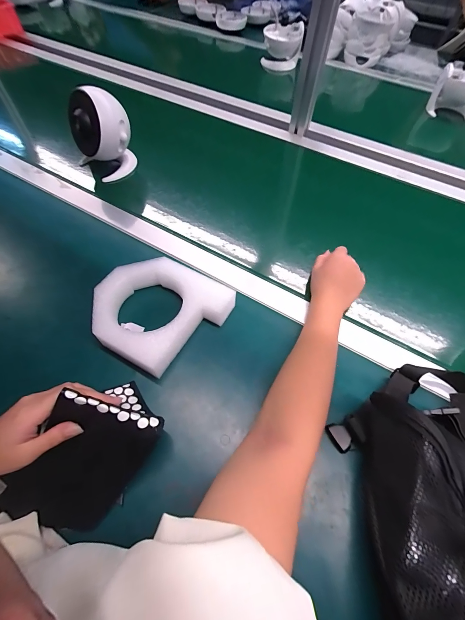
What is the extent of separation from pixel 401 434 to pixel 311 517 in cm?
12.9

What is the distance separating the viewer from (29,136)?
5.328ft

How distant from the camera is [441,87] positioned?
0.765 meters

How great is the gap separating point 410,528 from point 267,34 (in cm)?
128.5

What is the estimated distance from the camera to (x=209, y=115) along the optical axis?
0.773 meters

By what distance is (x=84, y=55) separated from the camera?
912 millimetres

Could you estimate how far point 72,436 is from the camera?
267 mm

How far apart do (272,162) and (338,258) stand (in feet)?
1.541

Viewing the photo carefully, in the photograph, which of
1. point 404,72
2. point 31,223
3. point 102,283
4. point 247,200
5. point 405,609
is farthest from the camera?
point 404,72

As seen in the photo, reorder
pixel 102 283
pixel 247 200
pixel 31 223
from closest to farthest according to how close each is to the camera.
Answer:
pixel 102 283 < pixel 31 223 < pixel 247 200

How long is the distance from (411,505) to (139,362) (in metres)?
0.316

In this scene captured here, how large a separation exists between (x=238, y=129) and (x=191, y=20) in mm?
930

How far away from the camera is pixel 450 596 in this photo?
21.7 centimetres

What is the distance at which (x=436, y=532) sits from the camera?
0.244 metres

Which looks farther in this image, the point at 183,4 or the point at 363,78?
the point at 183,4

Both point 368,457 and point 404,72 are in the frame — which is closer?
point 368,457

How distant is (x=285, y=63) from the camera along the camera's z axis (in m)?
0.950

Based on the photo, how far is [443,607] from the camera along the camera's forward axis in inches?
8.45

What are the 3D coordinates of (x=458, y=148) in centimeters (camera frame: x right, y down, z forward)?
(69.9, -49.8, 86.7)

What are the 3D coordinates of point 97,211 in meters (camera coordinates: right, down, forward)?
(-0.261, -0.191, 0.543)

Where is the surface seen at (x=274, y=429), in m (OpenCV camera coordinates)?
(0.039, 0.112, 0.262)

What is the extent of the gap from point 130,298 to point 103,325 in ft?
0.287

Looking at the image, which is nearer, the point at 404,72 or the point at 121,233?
the point at 121,233
